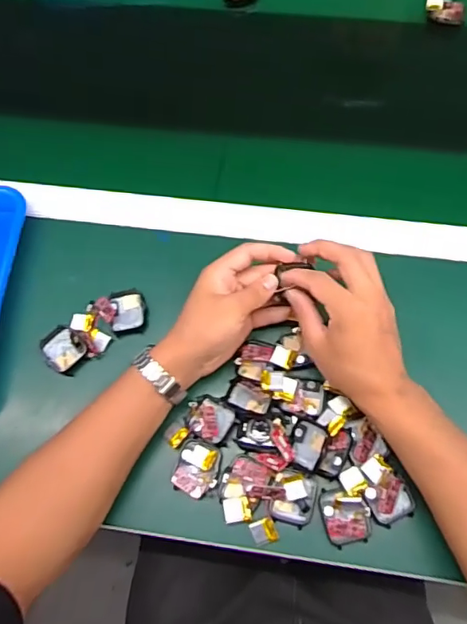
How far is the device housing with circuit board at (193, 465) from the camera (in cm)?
45.2
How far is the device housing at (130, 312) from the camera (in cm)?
51.5
